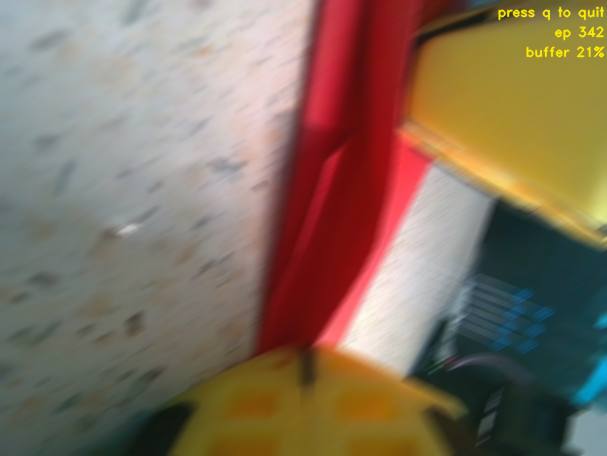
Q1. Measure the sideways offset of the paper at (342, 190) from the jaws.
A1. Right by 0.3 inches

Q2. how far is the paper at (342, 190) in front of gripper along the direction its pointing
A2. 0.3 inches

